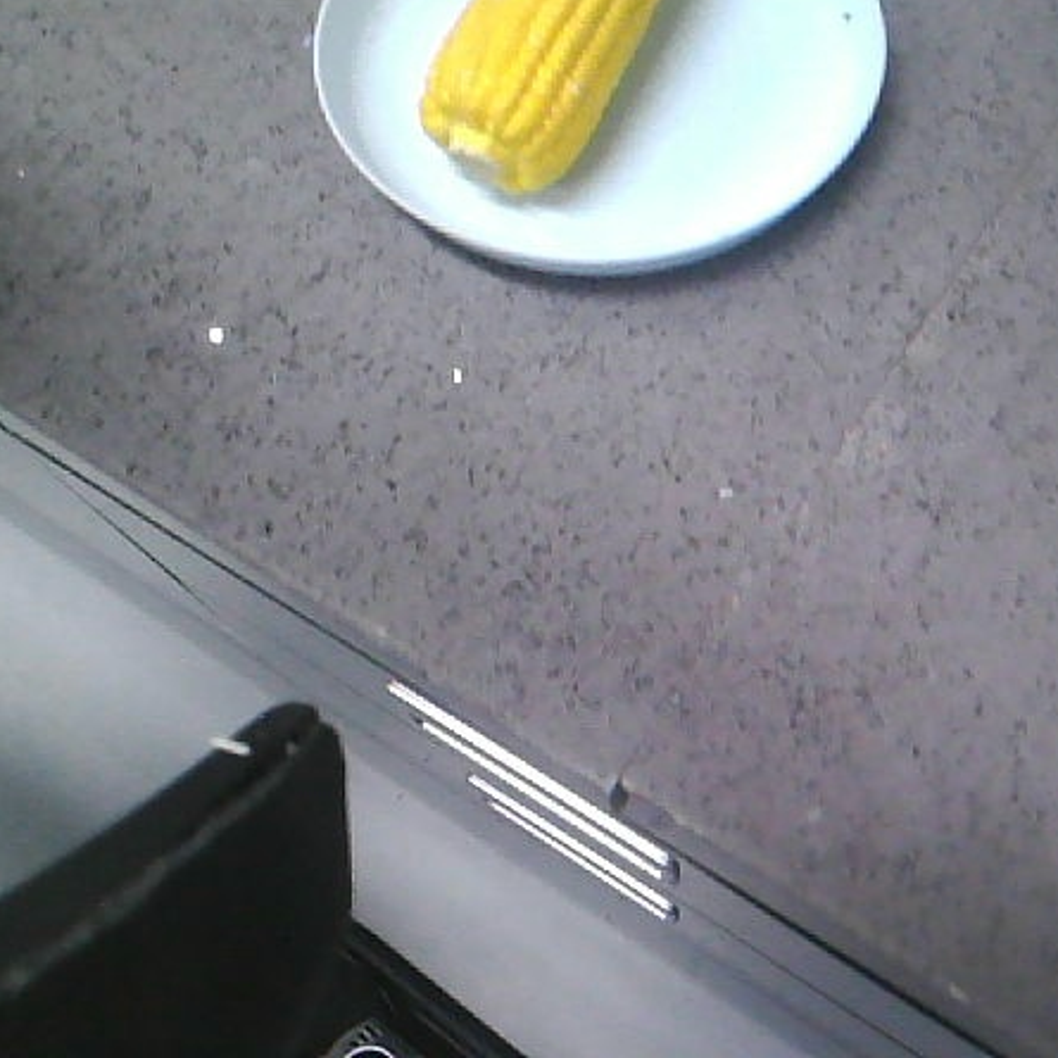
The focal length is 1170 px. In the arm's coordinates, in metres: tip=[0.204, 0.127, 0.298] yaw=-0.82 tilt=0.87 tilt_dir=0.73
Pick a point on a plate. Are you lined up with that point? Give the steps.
Plate: at (752, 84)
Spot straight below the gripper: (721, 980)
Error right in the image ≈ 0.017 m
Error up in the image ≈ 0.277 m
Image right, in the arm's axes = (cos(yaw), sin(yaw)) = (cos(-0.82), sin(-0.82)) = (0.682, -0.731)
Image up, in the arm's axes = (-sin(yaw), cos(yaw)) = (0.731, 0.682)
Move = error right × image right + error up × image up = 0.017 × (0.682, -0.731) + 0.277 × (0.731, 0.682) = (0.214, 0.176) m
New position = tip + move = (0.204, 0.127) + (0.214, 0.176) = (0.418, 0.303) m
Length of the move = √(0.214² + 0.176²) = 0.277 m
Lined up (within 0.02 m)? 0.277 ≥ 0.02, so no
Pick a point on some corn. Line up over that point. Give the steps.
Corn: at (526, 72)
Spot straight below the gripper: (721, 980)
Error right in the image ≈ -0.053 m
Error up in the image ≈ 0.239 m
Image right, in the arm's axes = (cos(yaw), sin(yaw)) = (cos(-0.82), sin(-0.82)) = (0.682, -0.731)
Image up, in the arm's axes = (-sin(yaw), cos(yaw)) = (0.731, 0.682)
Move = error right × image right + error up × image up = -0.053 × (0.682, -0.731) + 0.239 × (0.731, 0.682) = (0.139, 0.202) m
New position = tip + move = (0.204, 0.127) + (0.139, 0.202) = (0.343, 0.329) m
Length of the move = √(0.139² + 0.202²) = 0.245 m
Lined up already (within 0.02 m)? 0.245 ≥ 0.02, so no
